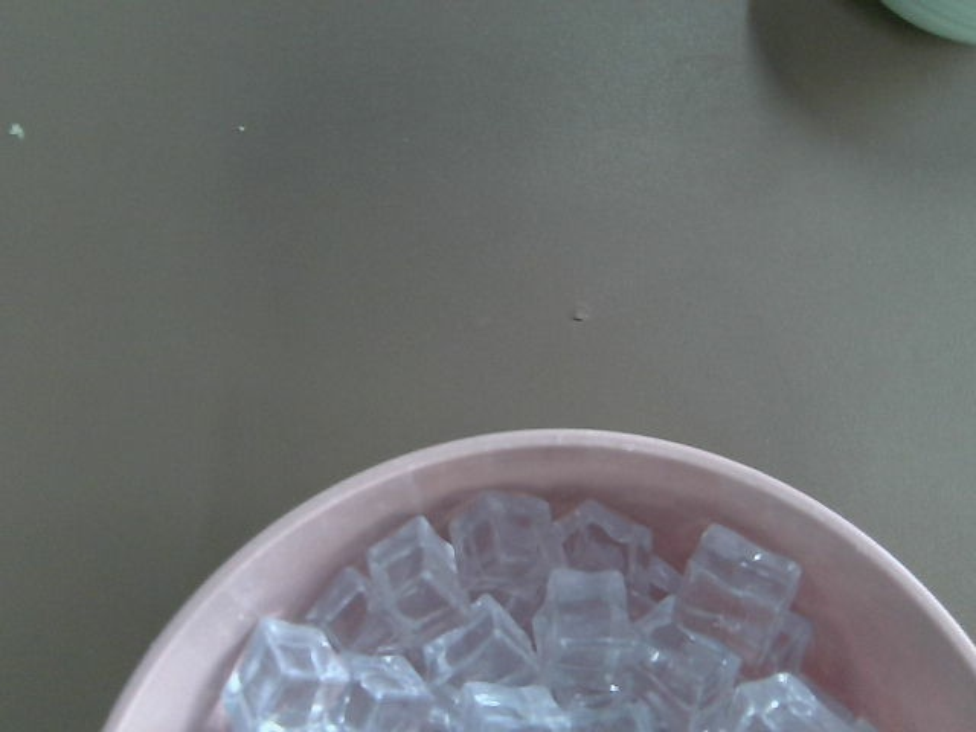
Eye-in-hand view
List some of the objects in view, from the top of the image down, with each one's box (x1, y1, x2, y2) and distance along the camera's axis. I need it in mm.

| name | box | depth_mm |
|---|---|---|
| pink bowl | [105, 430, 976, 732] | 163 |
| clear plastic ice cube | [448, 491, 563, 627] | 191 |
| clear plastic ice cube | [555, 500, 653, 598] | 198 |
| clear plastic ice cube | [368, 517, 470, 650] | 188 |
| clear plastic ice cube | [676, 525, 801, 668] | 180 |
| clear plastic ice cube | [648, 555, 682, 602] | 198 |
| clear plastic ice cube | [307, 567, 401, 654] | 187 |
| clear plastic ice cube | [532, 569, 637, 706] | 184 |
| clear plastic ice cube | [424, 595, 538, 692] | 185 |
| clear plastic ice cube | [637, 601, 741, 730] | 180 |
| clear plastic ice cube | [753, 612, 813, 677] | 183 |
| clear plastic ice cube | [223, 619, 349, 732] | 174 |
| clear plastic ice cube | [339, 654, 433, 732] | 179 |

